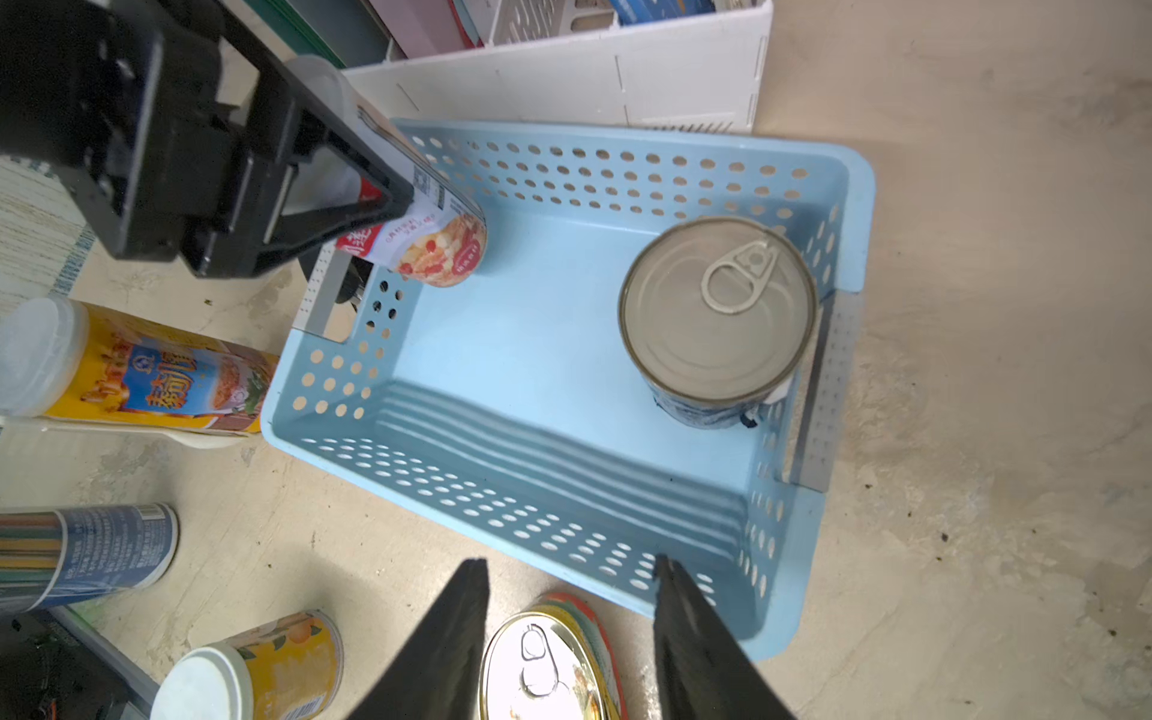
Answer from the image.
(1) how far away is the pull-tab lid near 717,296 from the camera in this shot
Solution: 16.5 centimeters
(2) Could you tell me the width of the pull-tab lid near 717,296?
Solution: 7.3 centimeters
